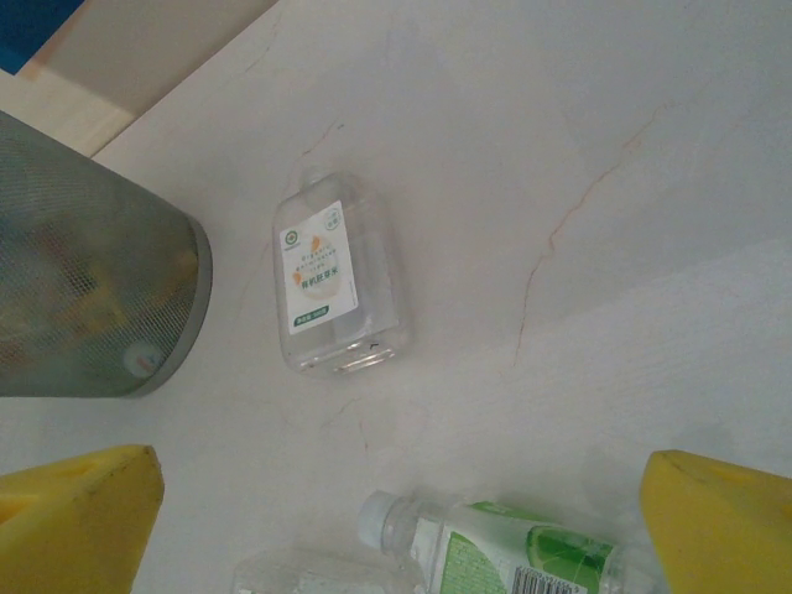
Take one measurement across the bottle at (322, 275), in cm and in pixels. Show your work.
Actual size ≈ 8.8 cm
Opposite edges: (277, 281), (393, 266)
Size in the image = √((393 - 277)² + (281 - 266)²) = 117 px
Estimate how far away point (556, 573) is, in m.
0.218
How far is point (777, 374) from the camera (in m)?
0.240
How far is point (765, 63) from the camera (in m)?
0.279
